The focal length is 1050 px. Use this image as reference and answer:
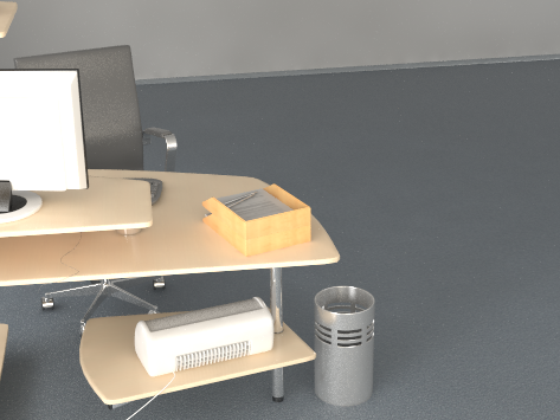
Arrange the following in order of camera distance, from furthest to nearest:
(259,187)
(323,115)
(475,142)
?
(323,115)
(475,142)
(259,187)

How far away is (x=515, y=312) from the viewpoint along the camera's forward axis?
4.37 metres

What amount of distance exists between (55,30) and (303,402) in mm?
4383

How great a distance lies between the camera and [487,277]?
15.3 ft

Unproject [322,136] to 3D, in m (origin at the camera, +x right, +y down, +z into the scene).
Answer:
(0.26, -0.45, 6.41)

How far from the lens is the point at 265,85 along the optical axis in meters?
7.43

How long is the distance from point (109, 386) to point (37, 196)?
658 mm

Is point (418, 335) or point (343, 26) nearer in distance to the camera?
point (418, 335)

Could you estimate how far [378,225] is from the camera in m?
5.18

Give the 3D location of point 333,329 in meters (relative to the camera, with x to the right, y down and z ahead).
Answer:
(0.18, 0.41, 3.64)

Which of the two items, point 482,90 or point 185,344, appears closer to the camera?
point 185,344

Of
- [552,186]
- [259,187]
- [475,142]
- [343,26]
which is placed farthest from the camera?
[343,26]

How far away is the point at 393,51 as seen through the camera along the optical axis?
305 inches

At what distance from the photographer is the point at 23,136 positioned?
3053 millimetres

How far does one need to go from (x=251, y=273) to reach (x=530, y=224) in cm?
143

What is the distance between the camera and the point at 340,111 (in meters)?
6.85

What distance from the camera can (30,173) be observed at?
3.10 m

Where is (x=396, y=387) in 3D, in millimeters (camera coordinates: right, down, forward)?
(415, 640, 3859)

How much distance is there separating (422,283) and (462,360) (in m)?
0.64

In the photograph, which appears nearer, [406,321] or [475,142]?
[406,321]

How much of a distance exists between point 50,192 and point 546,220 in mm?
2800

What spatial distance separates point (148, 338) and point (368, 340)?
0.87 m

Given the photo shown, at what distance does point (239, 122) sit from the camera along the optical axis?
668cm
